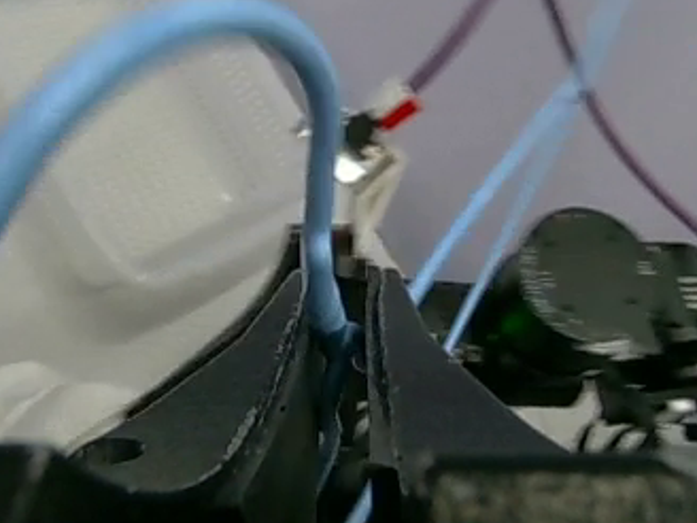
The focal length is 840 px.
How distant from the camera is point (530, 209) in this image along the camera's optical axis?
0.920 meters

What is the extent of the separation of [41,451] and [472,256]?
96.3 cm

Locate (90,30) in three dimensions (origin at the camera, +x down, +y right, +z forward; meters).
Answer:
(-0.228, -0.255, 0.816)

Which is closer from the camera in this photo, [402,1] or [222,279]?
[222,279]

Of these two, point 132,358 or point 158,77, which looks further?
point 158,77

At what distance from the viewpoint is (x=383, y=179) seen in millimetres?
374

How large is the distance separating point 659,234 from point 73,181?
57.0 centimetres

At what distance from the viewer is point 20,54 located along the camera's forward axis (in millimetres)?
750

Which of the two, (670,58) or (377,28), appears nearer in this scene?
(670,58)

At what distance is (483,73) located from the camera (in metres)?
0.894

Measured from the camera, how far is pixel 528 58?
85.9 cm

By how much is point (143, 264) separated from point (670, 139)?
1.694 feet

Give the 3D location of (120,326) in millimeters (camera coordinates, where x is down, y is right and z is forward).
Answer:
(53, -191, 713)

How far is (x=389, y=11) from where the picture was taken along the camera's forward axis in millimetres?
931

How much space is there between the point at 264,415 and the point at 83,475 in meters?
0.050

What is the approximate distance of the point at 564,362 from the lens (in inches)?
12.88

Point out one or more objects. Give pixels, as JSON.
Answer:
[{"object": "hook", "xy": [107, 75]}]

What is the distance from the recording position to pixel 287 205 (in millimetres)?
808
